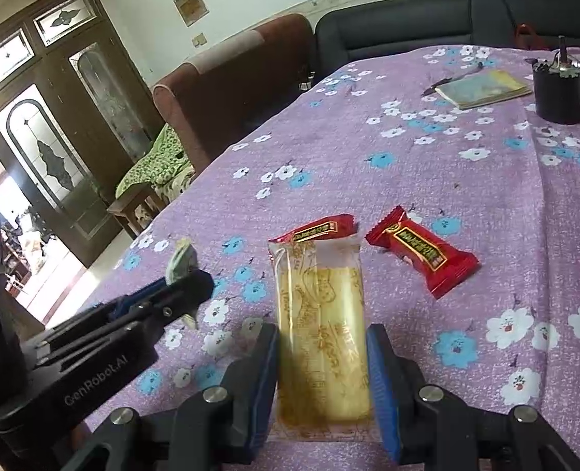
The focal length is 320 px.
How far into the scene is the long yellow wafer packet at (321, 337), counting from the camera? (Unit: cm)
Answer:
11.6 cm
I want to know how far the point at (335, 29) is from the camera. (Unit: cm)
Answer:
135.1 cm
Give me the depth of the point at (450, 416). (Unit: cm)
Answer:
6.0 cm
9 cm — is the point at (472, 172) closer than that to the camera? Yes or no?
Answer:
no
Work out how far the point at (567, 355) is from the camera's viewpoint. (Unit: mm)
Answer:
99 mm
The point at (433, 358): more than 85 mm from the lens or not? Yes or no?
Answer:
yes
